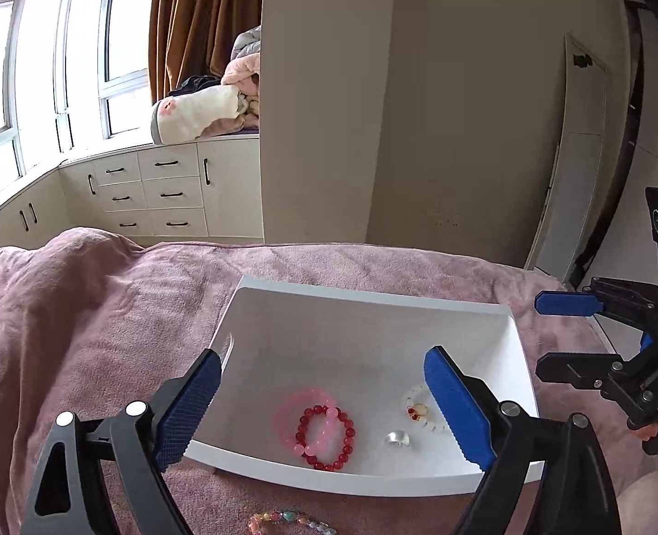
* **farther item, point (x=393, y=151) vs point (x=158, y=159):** point (x=158, y=159)
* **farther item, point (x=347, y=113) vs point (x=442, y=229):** point (x=442, y=229)
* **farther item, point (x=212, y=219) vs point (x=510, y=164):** point (x=212, y=219)
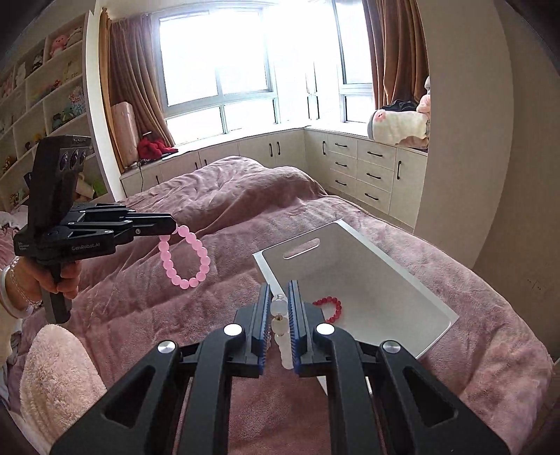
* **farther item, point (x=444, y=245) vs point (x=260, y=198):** point (x=444, y=245)
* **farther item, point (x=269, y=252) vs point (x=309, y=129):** point (x=309, y=129)
